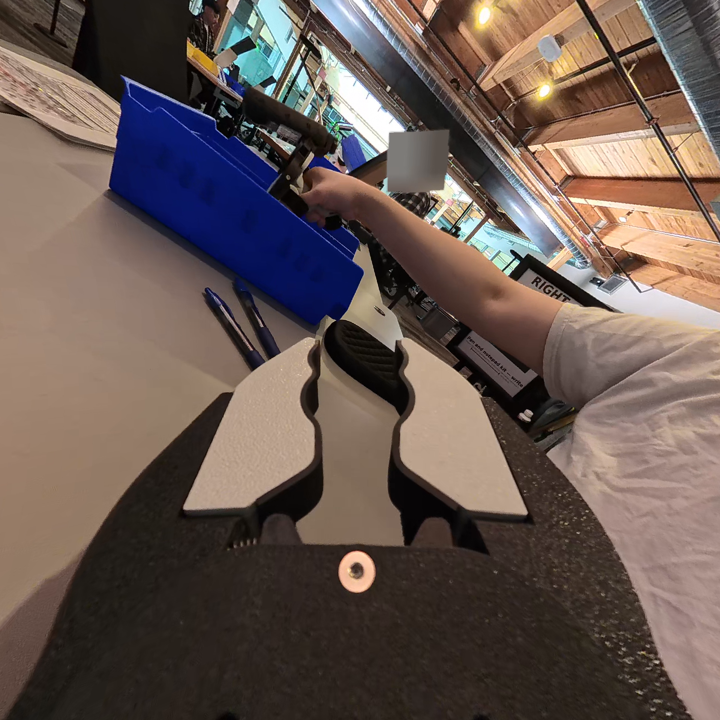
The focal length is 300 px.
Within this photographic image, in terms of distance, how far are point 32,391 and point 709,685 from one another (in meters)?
0.436

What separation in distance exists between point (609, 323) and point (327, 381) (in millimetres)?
347

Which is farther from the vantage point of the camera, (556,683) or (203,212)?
(203,212)

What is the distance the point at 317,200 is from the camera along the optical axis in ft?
1.425

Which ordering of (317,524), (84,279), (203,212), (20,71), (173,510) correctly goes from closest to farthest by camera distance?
(173,510)
(317,524)
(84,279)
(203,212)
(20,71)

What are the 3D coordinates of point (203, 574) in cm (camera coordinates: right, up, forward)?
(-2.5, -3.4, 4.9)

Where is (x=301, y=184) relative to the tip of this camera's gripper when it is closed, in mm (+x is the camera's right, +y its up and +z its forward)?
(-85, 250, 299)

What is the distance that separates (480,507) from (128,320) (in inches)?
9.71

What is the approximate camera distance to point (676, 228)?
427.8 cm

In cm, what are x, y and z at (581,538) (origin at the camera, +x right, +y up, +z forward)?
(4.3, -3.5, 5.9)

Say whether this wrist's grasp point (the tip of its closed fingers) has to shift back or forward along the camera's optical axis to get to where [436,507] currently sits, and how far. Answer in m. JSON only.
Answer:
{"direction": "back", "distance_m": 0.079}

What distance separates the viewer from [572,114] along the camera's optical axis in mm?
4072

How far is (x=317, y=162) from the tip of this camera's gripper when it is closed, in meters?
1.587

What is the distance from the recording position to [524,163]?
4996 millimetres

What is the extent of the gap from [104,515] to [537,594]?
0.162 metres

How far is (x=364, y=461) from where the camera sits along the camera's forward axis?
270 millimetres

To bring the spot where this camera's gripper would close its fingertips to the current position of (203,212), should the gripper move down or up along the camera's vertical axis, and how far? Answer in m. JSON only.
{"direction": "up", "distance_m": 0.152}

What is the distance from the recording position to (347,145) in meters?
1.889

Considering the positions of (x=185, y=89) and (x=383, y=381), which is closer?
(x=383, y=381)

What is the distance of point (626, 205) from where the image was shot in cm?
407.5

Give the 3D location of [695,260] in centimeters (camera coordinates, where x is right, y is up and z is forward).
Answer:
(467.0, 138.2, 421.0)

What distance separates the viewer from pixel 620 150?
12.718 feet

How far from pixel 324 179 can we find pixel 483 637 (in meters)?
0.498

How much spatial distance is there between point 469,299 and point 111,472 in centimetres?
42.3

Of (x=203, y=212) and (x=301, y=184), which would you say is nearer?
(x=203, y=212)

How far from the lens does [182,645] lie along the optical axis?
0.041 meters

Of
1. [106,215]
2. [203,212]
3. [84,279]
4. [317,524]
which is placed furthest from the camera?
[203,212]
